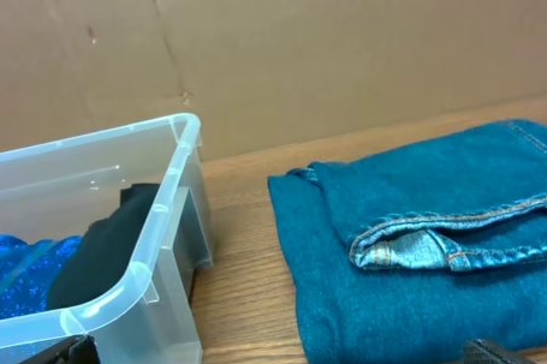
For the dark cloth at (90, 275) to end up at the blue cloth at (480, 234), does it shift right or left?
Right
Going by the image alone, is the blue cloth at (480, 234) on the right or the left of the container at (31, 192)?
Right
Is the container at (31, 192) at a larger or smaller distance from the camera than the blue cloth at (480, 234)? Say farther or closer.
Farther
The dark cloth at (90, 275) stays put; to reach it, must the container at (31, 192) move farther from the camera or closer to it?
Closer
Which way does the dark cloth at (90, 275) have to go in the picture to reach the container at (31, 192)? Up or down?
Up
